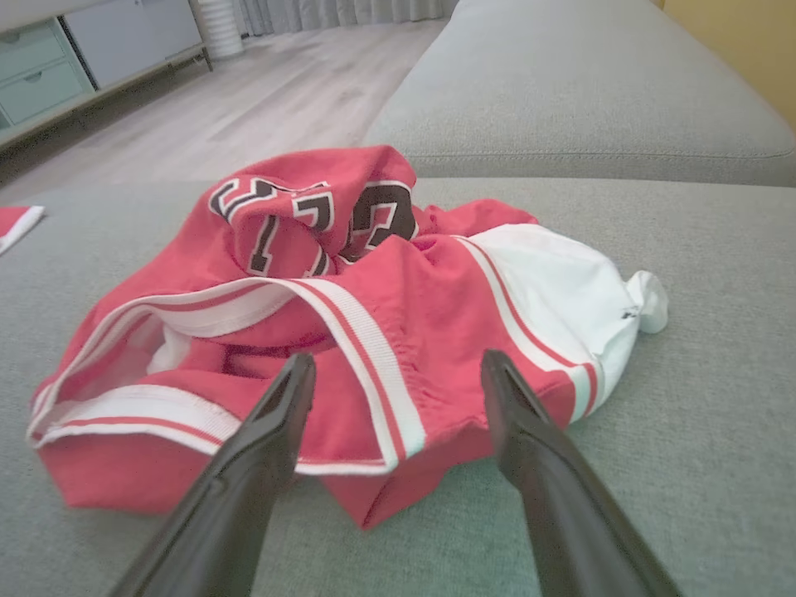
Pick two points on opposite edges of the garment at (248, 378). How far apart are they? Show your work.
Physical span ≈ 26.8 cm
Edge pixels: (53, 479), (542, 227)
Apparent span = √((542 − 53)² + (479 − 227)²) = 550 px
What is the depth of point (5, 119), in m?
1.590
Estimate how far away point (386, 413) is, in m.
0.133
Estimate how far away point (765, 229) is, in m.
0.268
